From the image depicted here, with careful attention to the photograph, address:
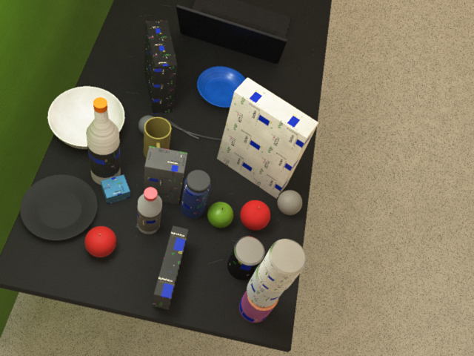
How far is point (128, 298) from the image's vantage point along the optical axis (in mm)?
1244

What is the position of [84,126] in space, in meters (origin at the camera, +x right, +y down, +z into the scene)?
(-0.423, -0.142, 1.456)

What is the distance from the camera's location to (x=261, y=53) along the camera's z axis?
1.651m

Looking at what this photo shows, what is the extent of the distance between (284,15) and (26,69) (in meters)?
0.857

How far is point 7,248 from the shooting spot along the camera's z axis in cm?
125.4

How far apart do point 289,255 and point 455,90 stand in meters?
2.289

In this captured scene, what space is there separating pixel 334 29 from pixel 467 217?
1266 mm

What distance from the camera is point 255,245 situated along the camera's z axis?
4.092 feet

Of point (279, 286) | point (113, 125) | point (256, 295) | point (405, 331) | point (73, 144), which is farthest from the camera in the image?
point (405, 331)

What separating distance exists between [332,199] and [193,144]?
109.9 cm

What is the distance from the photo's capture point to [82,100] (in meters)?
1.465

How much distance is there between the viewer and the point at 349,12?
3.087 meters

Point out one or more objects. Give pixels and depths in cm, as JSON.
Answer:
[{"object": "ball", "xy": [289, 202], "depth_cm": 137.9}, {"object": "can", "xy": [245, 257], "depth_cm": 122.7}]

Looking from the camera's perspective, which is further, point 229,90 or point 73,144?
point 229,90

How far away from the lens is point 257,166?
1.394 meters

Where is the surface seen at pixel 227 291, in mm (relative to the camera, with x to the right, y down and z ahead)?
(-25, 279, 1293)

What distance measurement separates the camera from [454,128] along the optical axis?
276.8 centimetres

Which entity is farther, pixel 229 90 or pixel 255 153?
pixel 229 90
